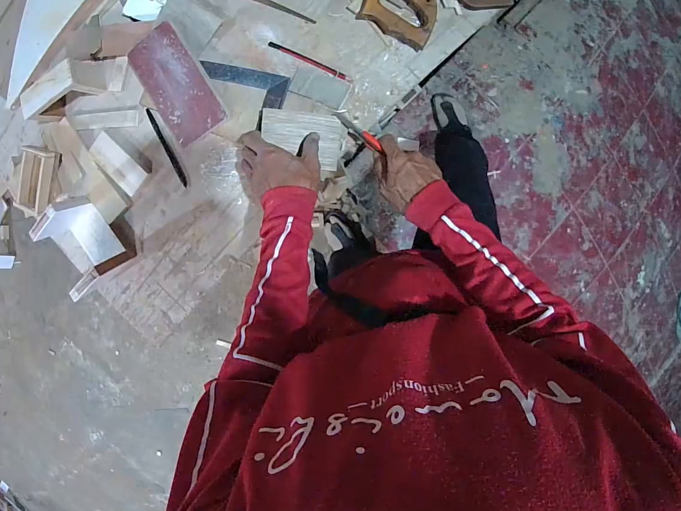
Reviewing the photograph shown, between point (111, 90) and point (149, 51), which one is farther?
point (111, 90)

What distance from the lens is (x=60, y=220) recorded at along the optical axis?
0.553m

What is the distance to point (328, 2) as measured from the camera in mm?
459

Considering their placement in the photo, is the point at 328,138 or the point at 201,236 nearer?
the point at 328,138

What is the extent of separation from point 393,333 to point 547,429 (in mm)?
169

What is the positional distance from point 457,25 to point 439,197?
315 millimetres

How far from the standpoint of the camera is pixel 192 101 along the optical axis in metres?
0.474

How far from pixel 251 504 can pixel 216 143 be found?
499 mm

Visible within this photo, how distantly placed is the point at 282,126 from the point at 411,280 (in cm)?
27.3

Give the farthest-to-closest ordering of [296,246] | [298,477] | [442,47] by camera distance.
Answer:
[442,47], [296,246], [298,477]

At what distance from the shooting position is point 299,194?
0.429m

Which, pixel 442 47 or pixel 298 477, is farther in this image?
pixel 442 47

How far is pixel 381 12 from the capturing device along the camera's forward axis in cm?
45.7

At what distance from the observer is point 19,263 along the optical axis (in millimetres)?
1336

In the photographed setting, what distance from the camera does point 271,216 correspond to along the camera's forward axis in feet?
1.431

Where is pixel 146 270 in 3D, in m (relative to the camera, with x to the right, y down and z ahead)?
(-0.342, 0.026, 0.585)

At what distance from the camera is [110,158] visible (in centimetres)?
51.6

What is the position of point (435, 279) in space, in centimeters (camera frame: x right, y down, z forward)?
(11.8, 2.8, 44.4)

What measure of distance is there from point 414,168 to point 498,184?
32.66 inches

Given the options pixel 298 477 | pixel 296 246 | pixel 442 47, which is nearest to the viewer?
pixel 298 477

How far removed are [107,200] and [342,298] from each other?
1.411 ft

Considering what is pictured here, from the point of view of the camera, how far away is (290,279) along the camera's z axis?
0.405 m

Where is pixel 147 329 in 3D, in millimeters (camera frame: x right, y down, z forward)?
(-360, 138, 611)
